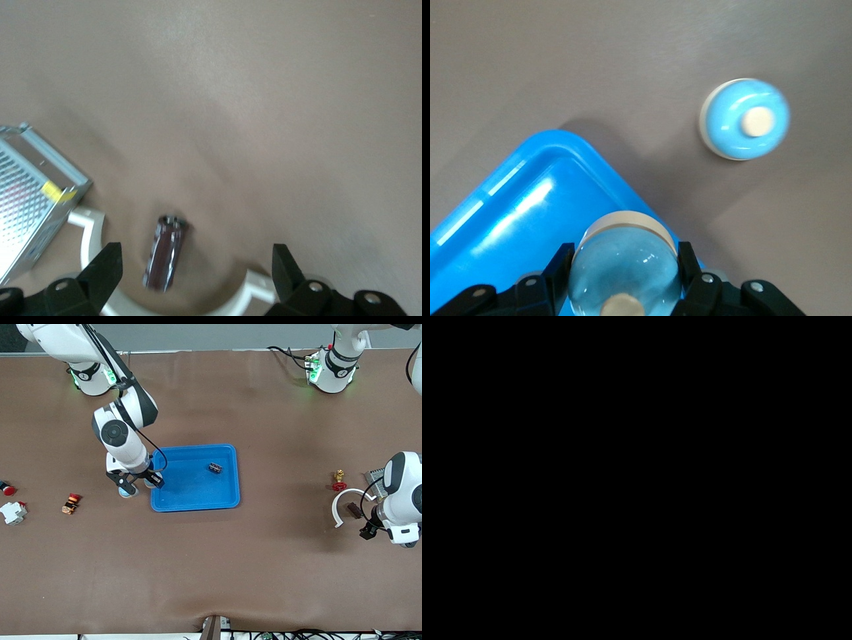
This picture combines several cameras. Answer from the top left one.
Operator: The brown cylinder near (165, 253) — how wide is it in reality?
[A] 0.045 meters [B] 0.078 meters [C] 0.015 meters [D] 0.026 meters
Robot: D
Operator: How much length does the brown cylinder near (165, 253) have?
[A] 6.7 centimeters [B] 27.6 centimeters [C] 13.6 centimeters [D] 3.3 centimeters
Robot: A
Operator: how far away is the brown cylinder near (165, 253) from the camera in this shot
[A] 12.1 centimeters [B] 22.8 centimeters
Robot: B
